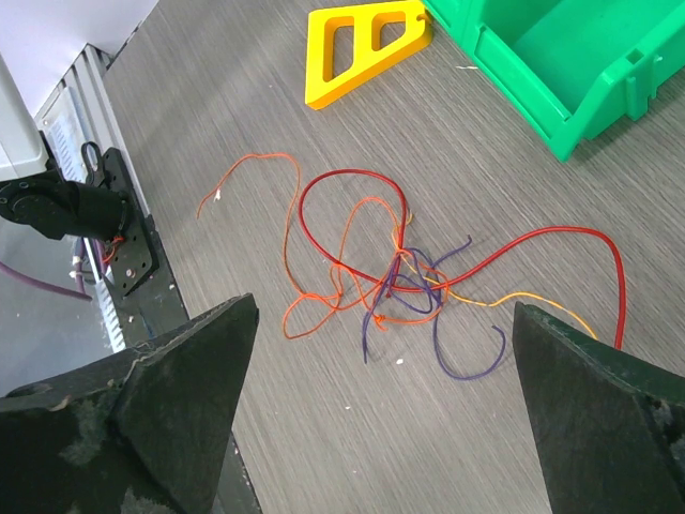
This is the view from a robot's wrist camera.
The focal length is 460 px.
forward distance from the fingertips along the tool axis to the green compartment tray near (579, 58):
0.236 m.
the green compartment tray left/right from fingers:
0.136 m to the right.
